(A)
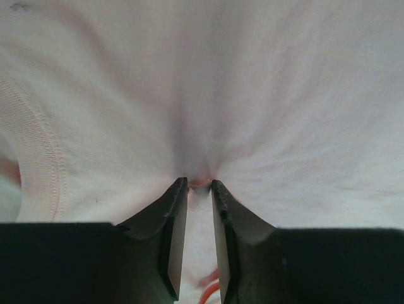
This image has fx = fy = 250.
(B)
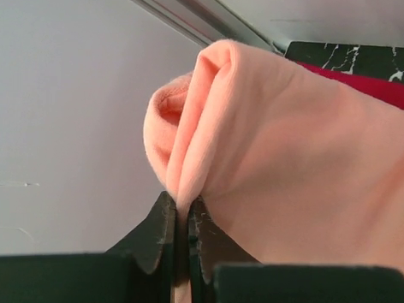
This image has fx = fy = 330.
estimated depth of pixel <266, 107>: 15.4 cm
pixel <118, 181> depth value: 29.0 cm
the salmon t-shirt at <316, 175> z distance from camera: 17.0 cm
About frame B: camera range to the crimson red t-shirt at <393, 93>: 22.7 cm
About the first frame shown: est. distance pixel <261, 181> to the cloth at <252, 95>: 6.2 cm
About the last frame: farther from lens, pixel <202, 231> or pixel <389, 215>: Pixel <389, 215>
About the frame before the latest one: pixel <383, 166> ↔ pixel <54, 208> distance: 22.7 cm
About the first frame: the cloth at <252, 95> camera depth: 13.2 cm
